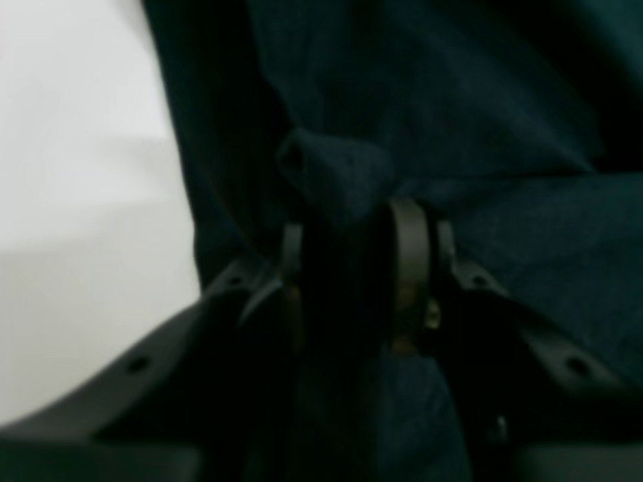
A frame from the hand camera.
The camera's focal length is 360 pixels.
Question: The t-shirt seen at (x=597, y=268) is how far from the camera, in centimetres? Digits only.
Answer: 12.2

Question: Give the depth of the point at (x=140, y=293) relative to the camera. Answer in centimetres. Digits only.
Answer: 12.3

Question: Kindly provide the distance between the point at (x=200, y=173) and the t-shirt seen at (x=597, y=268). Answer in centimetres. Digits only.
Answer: 14.0

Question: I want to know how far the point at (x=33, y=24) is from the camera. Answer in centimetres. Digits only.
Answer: 11.6

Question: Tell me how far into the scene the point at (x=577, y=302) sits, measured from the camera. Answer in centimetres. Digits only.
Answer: 12.2

